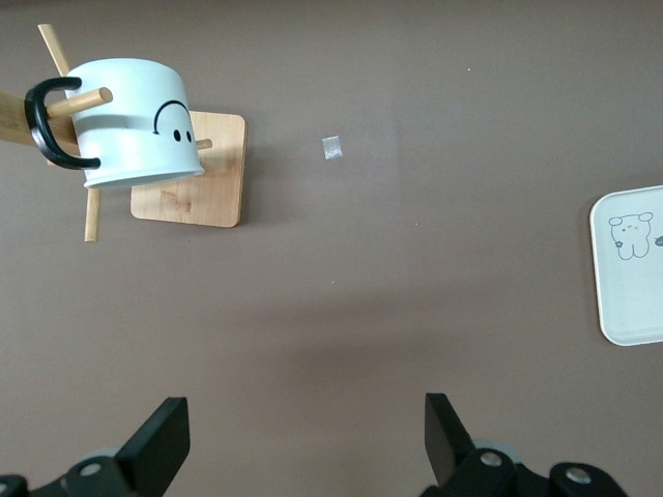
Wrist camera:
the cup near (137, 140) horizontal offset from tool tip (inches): 5.5 to the left
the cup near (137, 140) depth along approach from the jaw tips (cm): 14.8
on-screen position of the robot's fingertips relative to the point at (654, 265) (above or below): below
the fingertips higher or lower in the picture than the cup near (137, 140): lower
